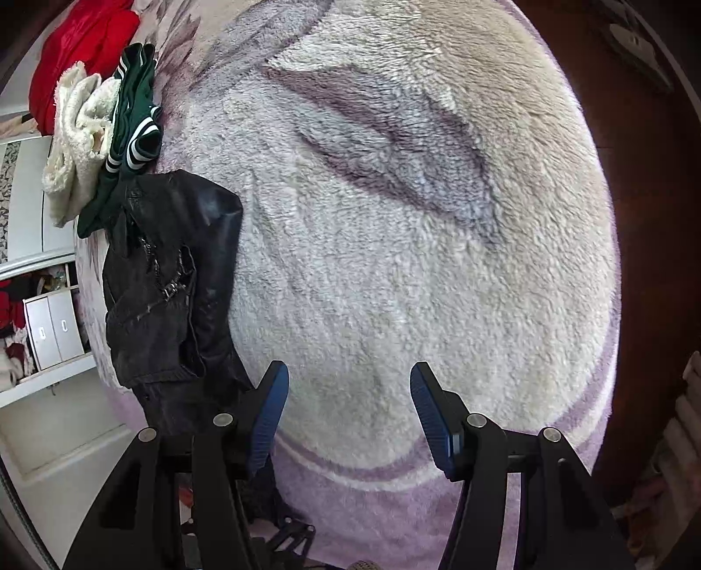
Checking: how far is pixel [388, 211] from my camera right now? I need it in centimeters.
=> 15.9 cm.
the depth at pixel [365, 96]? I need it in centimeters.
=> 14.5 cm.
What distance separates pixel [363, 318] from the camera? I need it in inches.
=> 7.1 in.
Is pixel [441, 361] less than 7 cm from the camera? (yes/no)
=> No.
